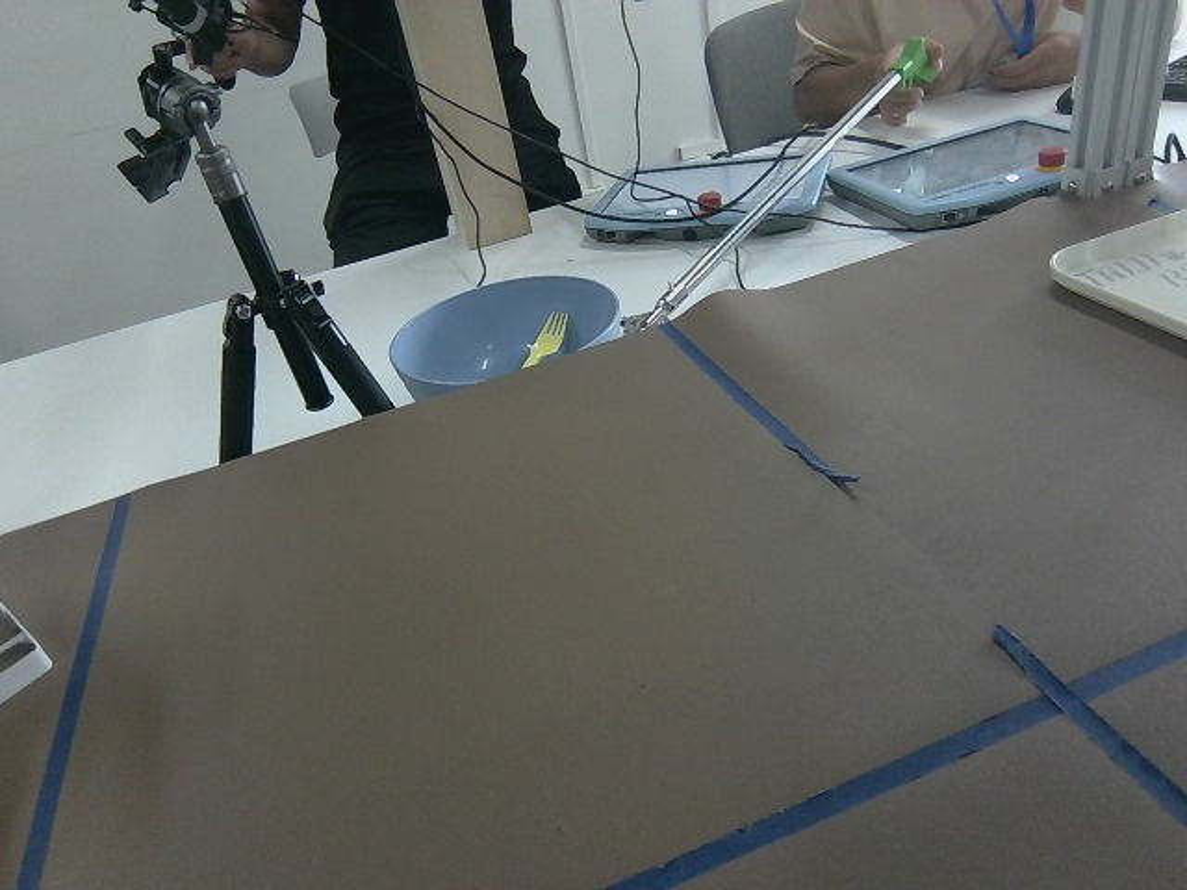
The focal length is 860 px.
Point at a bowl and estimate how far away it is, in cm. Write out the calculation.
Location: (468, 342)
Opposite edges: (394, 363), (610, 291)
Apparent span = √((610 - 394)² + (363 - 291)²) = 228 px
Actual span ≈ 19.1 cm
Depth = focal length · actual span / apparent span = 860 · 19.1 / 228 = 72.0 cm
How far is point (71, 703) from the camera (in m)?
0.420
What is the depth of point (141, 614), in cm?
46.8
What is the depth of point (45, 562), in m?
0.526
